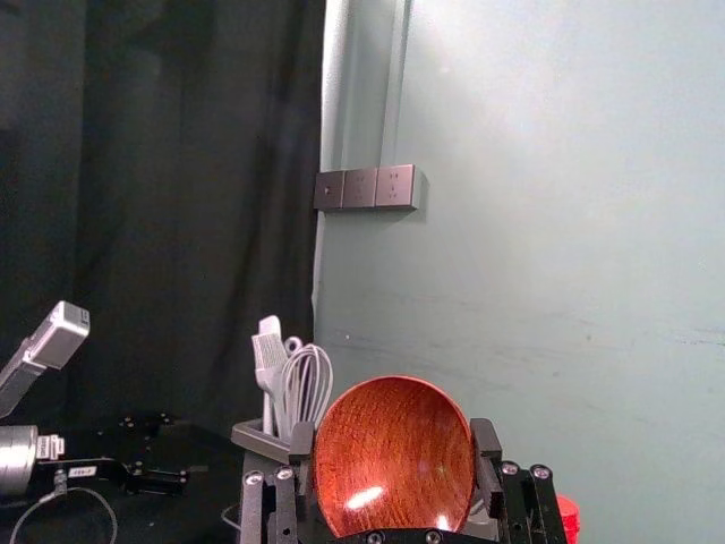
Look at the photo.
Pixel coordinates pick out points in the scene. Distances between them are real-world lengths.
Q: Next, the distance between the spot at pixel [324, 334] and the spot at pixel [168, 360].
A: Close to 34 centimetres.
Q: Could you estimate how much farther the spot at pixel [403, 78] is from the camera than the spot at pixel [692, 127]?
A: 30 centimetres, approximately.
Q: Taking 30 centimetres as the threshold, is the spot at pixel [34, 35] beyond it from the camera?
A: Yes.
